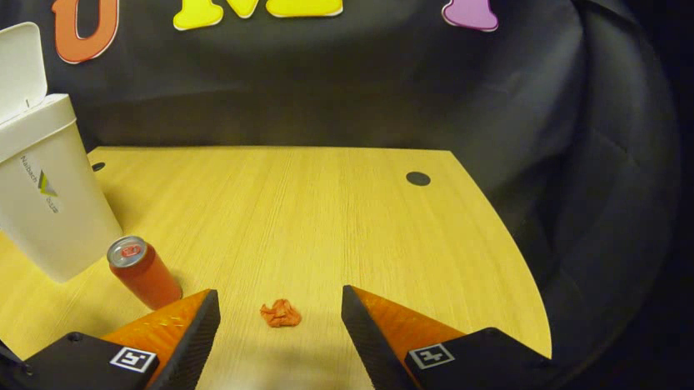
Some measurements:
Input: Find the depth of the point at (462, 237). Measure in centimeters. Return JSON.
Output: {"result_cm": 42.9}
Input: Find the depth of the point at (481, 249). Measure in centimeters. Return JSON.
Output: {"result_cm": 40.7}
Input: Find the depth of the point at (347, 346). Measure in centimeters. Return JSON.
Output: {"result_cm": 27.8}
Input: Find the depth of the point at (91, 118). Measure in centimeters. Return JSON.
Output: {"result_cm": 46.6}
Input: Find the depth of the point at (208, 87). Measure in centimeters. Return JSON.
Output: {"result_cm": 48.9}
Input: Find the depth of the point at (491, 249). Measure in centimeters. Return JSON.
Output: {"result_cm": 40.5}
